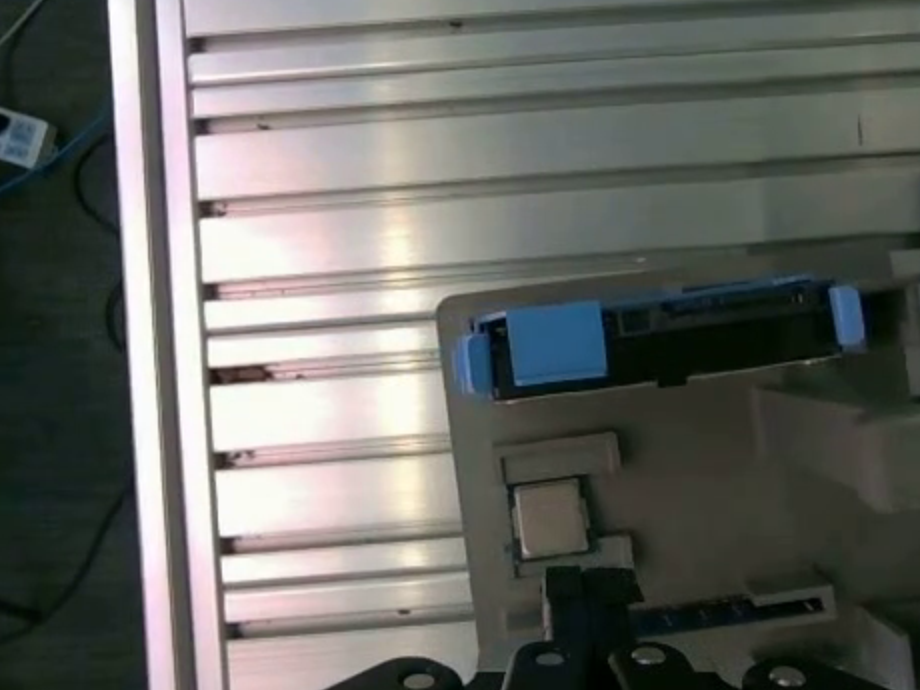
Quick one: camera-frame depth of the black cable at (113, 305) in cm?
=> ~119.5 cm
